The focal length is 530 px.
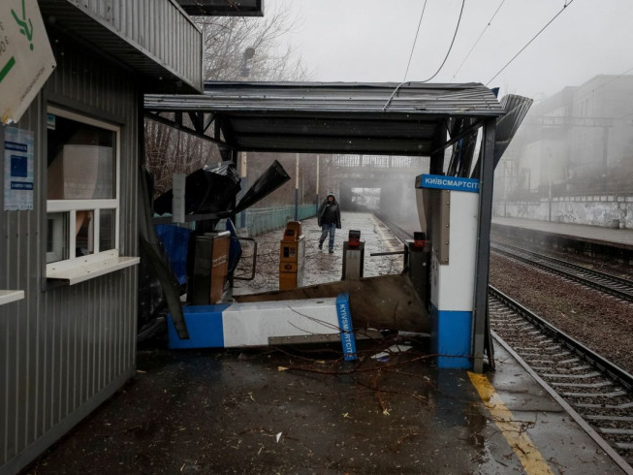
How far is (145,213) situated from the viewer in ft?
17.9

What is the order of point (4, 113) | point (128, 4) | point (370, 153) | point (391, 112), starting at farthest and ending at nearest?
point (370, 153), point (391, 112), point (128, 4), point (4, 113)

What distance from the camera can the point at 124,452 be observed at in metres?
3.94

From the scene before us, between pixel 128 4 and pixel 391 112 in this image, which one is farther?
pixel 391 112

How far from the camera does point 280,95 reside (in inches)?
240

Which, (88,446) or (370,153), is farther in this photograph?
(370,153)

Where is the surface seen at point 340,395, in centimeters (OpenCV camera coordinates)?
(23, 152, 509)

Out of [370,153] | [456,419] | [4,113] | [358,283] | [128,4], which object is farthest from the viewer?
[370,153]

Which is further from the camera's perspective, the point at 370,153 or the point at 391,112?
the point at 370,153

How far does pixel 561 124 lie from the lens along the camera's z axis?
54.9 metres

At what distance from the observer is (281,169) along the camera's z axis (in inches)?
347

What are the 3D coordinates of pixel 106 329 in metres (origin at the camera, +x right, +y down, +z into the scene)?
(-1.90, 0.83, 4.85)

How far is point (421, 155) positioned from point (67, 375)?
273 inches

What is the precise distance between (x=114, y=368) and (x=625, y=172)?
5134 cm

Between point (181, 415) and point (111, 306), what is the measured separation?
1.21 metres

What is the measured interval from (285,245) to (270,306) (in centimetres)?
342

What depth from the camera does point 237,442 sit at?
4105 mm

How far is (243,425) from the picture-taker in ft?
14.5

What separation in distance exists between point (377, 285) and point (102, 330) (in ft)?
11.8

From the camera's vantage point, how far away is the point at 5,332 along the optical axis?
133 inches

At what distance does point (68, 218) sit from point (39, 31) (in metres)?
1.92

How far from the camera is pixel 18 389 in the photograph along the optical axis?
3535 mm

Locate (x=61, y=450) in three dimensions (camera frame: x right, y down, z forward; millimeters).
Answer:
(-1872, 1564, 3943)
